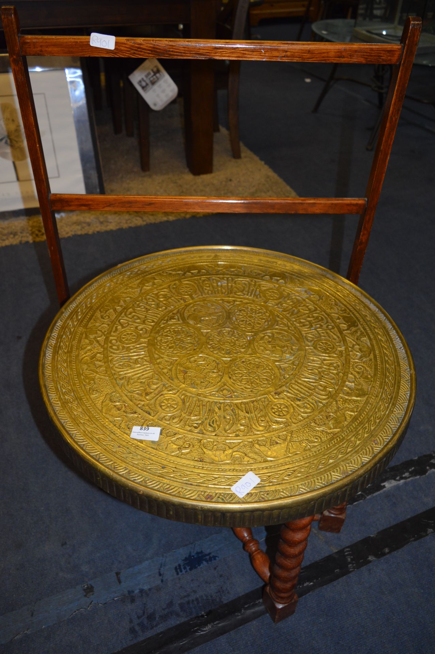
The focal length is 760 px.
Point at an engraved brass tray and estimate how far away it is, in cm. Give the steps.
Pixel: (228, 385)
Endpoints: (42, 369), (413, 401)
Span in the image = sqrt((413 - 42)^2 + (401 - 369)^2) = 372 px
True span: about 61.6 cm
Distance = focal length * true span / span in the image = 760 * 61.6 / 372 = 125.8 cm
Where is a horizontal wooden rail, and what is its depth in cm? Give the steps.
Pixel: (211, 50)
Endpoints: (19, 42), (399, 53)
Span in the image = sqrt((399 - 19)^2 + (53 - 42)^2) = 380 px
True span: about 61.2 cm
Distance = focal length * true span / span in the image = 760 * 61.2 / 380 = 122.4 cm
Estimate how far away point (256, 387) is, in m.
1.252
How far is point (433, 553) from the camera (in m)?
1.510
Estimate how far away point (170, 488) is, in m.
1.101
